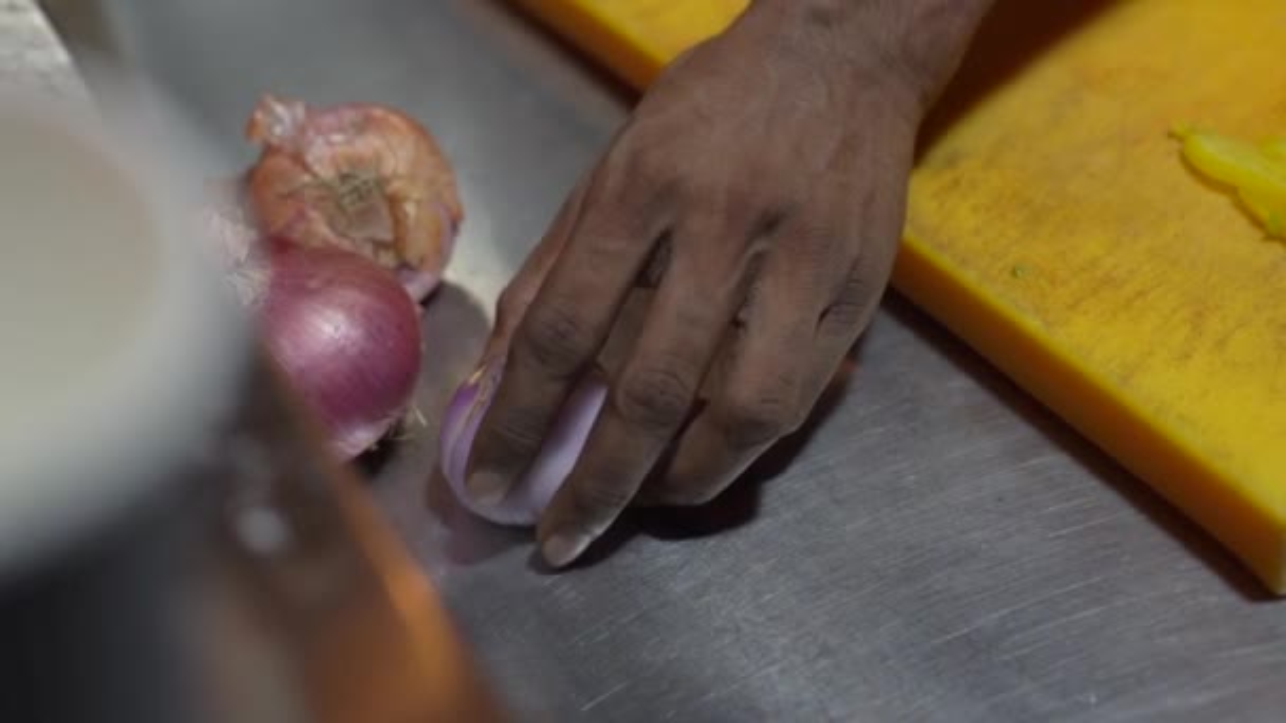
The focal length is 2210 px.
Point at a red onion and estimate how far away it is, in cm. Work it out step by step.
Position in the image: (328, 328)
Opposite edges: (227, 204), (400, 417)
Size in pixels = sqrt((400 - 227)^2 + (417 - 204)^2) = 274 px
Physical size: about 7.0 cm
Distance = focal length * physical size / size in pixels = 2210 * 7.0 / 274 = 56.5 cm
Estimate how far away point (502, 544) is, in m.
0.576
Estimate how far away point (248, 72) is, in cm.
69.5
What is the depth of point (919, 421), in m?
0.599
